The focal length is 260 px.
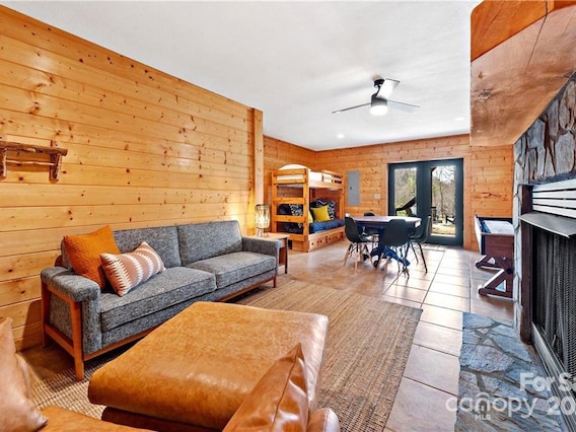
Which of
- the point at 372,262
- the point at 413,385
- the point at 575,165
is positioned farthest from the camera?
the point at 372,262

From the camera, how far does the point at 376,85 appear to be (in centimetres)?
308

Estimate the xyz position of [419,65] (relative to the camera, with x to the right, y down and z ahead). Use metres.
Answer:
(1.40, -1.59, 2.68)

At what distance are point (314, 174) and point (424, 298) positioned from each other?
3422mm

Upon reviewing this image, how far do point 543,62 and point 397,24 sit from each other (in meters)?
1.61

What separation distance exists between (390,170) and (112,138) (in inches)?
228

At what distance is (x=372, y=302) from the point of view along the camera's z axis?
9.04 ft

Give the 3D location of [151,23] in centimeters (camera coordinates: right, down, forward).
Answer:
(-111, -157, 218)

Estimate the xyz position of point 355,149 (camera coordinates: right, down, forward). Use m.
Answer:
(1.83, -1.78, 6.89)

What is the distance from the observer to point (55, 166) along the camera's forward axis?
2.24 meters

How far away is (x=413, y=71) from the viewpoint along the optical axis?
9.20 feet

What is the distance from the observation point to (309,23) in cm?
209

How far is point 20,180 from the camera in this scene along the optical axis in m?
2.11

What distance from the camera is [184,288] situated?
87.4 inches

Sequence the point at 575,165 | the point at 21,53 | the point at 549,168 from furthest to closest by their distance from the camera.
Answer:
the point at 21,53, the point at 549,168, the point at 575,165

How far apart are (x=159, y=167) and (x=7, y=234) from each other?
1.34 m

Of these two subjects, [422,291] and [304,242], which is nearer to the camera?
[422,291]

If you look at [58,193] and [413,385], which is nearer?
[413,385]

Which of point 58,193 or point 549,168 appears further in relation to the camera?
point 58,193

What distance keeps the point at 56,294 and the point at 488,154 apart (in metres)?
6.85

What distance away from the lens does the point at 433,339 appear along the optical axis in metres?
2.03

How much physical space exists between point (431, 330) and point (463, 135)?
4901 mm

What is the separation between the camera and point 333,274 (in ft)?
12.4
